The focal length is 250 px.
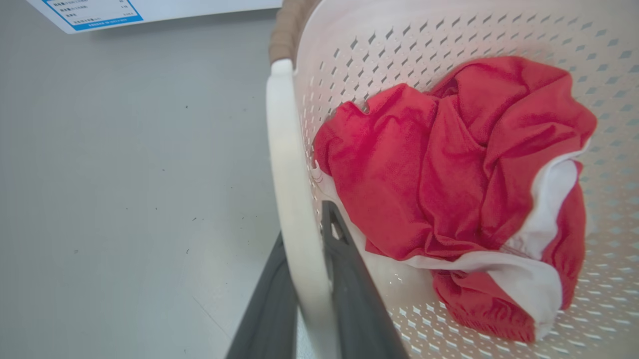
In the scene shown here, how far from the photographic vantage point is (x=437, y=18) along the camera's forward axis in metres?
0.157

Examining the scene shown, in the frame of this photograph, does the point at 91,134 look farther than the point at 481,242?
Yes

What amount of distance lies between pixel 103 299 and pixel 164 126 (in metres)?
0.166

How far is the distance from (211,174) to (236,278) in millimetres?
98

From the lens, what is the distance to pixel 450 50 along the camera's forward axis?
18.8 centimetres

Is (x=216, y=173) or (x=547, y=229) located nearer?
(x=547, y=229)

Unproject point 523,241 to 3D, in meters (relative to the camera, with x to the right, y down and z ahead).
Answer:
(0.138, 0.046, 0.158)

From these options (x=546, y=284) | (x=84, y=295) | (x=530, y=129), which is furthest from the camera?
(x=84, y=295)

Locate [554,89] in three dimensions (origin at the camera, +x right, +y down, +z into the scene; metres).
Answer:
(0.167, -0.059, 0.165)

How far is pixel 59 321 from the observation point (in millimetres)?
204

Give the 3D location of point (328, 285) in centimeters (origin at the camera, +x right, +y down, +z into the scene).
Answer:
(0.3, 3.1, 6.7)

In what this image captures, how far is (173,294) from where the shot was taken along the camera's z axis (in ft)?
0.706

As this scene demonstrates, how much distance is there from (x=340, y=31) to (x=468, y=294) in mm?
180

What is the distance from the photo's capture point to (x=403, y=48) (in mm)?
176

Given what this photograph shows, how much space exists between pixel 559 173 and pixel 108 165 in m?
0.358

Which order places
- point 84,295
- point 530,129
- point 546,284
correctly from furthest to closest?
1. point 84,295
2. point 530,129
3. point 546,284

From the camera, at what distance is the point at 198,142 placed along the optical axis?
23.6cm

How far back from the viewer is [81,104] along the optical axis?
230 mm

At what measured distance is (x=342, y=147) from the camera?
221 mm

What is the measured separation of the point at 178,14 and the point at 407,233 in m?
0.306

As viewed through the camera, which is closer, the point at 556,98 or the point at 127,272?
the point at 556,98

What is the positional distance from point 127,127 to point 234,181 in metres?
0.116

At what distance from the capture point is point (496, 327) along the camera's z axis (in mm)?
145
